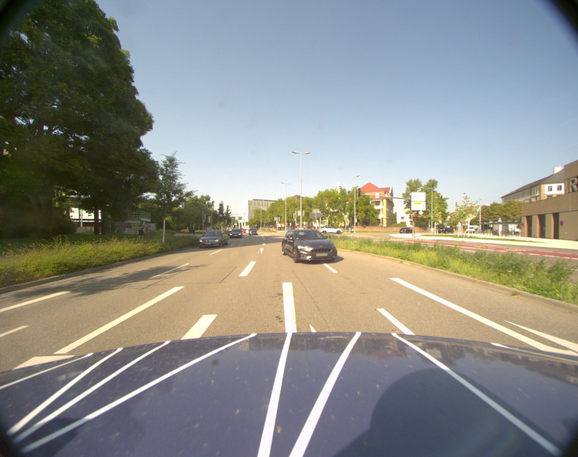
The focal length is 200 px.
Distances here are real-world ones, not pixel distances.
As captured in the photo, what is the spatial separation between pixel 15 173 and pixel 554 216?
146 feet

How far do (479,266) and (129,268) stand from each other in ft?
43.2

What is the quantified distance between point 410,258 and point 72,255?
42.8 ft

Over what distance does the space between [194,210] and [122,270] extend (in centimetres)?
4394

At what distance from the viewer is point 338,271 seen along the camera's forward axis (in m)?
7.51

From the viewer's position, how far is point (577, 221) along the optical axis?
61.3 ft

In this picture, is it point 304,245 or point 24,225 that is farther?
point 24,225

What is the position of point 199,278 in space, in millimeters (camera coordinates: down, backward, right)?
(1644, -6977, -3100)

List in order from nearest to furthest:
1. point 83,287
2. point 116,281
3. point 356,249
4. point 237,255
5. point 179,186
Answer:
point 83,287, point 116,281, point 356,249, point 237,255, point 179,186

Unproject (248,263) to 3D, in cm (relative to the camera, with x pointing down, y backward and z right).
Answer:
(155, -970, -198)

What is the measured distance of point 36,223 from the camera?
65.3ft

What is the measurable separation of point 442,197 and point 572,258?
81457mm

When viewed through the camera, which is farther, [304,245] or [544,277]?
[304,245]

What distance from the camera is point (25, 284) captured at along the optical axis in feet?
20.0

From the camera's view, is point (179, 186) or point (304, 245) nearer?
point (304, 245)

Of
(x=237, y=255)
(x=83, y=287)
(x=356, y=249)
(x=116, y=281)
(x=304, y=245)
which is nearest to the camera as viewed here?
(x=83, y=287)

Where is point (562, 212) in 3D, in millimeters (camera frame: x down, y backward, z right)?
(-1877, -20673, 27716)

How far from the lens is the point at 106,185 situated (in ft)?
49.8

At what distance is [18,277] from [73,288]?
204cm

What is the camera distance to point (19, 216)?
18983 mm

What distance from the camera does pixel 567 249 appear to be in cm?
1302

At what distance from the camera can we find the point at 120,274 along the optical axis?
8012mm

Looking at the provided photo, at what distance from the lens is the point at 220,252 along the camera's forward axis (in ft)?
47.7
